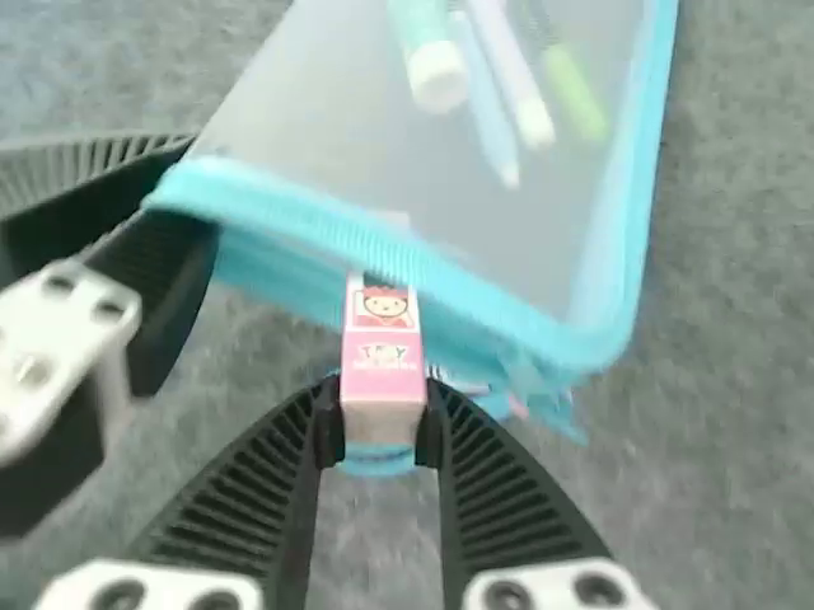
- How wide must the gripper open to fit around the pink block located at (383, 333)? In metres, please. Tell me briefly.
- Maybe 0.016 m.
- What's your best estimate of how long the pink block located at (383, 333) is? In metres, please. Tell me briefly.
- Roughly 0.036 m at its longest.
